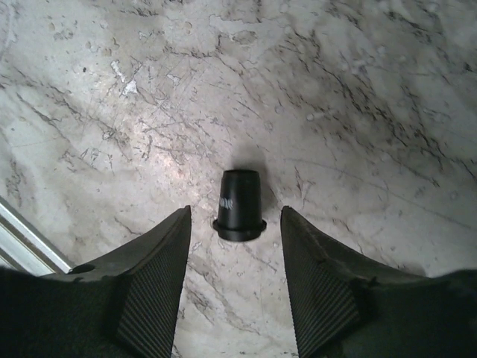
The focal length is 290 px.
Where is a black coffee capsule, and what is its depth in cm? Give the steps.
Location: (239, 223)
Opposite edges: (239, 169), (239, 241)
Size in pixels = 241 - 169 = 72 px
Actual size: about 4.6 cm
Distance from the camera = focal length * actual size / size in pixels = 290 * 4.6 / 72 = 18.5 cm
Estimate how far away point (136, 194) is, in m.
0.22
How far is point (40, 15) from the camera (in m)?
0.19
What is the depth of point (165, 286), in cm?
9.8
